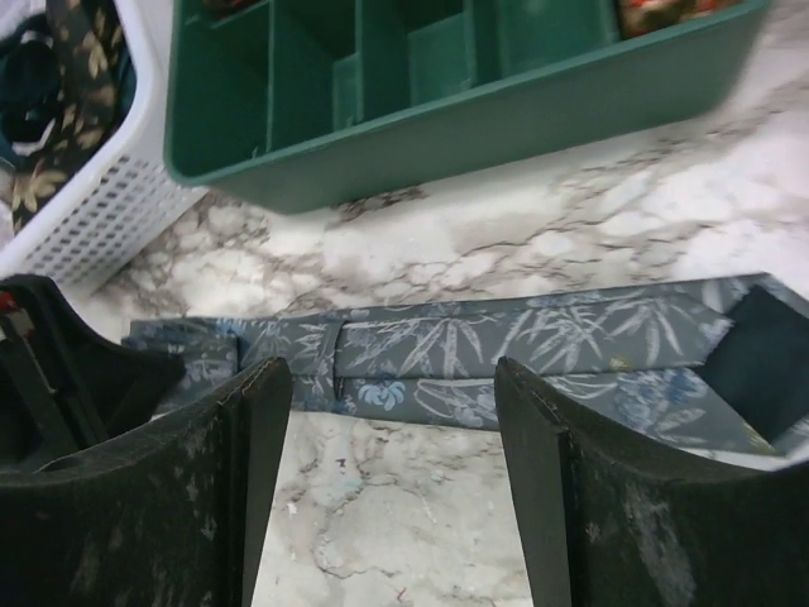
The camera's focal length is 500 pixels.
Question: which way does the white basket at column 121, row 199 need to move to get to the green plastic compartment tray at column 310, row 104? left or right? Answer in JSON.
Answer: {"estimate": "right"}

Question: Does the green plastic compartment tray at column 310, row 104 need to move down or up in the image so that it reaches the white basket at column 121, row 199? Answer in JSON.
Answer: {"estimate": "down"}

